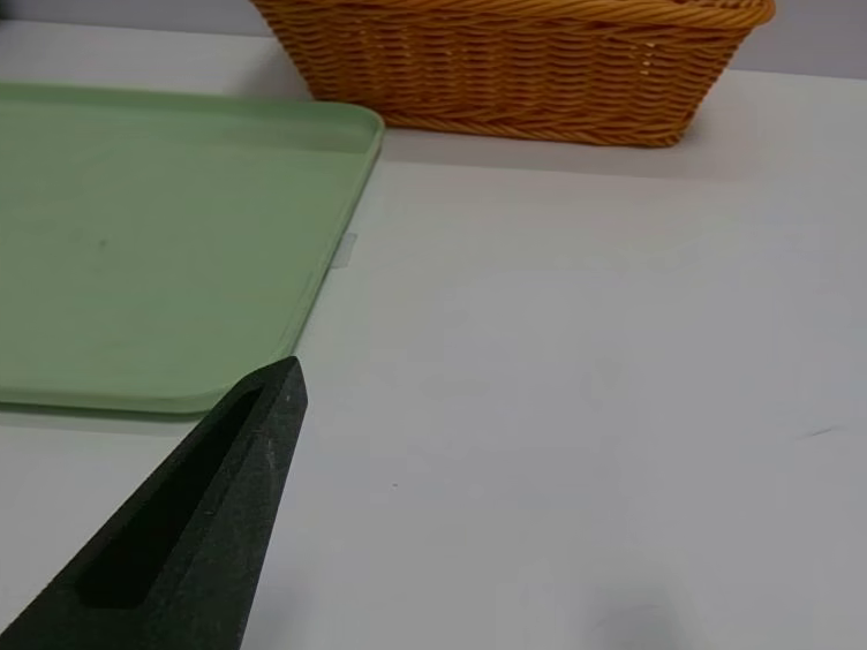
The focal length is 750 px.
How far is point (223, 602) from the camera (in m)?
0.086
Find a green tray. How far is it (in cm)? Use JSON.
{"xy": [59, 244], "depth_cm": 33.2}
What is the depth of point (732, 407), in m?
0.278
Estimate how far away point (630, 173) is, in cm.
42.5
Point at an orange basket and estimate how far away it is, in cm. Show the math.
Location: (545, 66)
Edge pixels: (299, 69), (722, 69)
Size in the image = 722 - 299 = 423 px
Actual size: about 24.0 cm
Depth = focal length * actual size / size in the image = 750 * 24.0 / 423 = 42.6 cm
